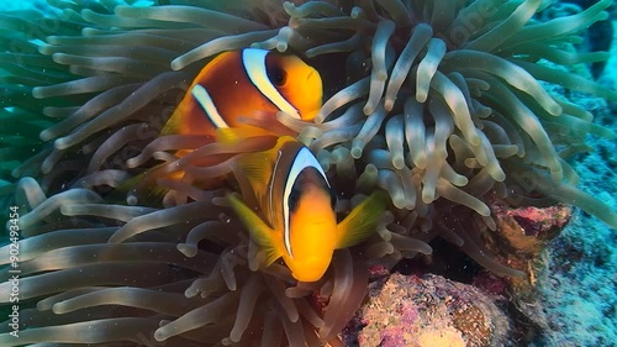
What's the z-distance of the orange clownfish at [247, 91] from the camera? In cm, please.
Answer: 50.3 cm
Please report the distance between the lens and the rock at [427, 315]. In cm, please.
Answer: 47.0 cm
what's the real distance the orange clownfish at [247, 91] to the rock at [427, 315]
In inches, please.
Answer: 6.3 in
